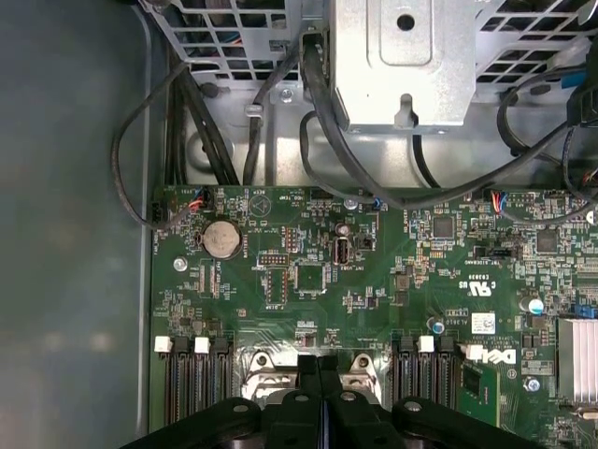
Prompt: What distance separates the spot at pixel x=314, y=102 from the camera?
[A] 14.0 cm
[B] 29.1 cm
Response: A

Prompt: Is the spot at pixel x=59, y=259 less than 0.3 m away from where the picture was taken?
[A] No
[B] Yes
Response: B

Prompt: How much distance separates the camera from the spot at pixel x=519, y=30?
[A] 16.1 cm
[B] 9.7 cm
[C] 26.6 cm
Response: A

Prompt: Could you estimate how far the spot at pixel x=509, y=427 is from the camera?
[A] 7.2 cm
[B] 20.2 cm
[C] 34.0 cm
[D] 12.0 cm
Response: B

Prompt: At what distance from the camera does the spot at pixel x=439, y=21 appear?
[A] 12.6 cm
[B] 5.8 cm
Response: A

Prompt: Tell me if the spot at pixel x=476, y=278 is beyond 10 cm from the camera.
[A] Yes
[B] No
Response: A

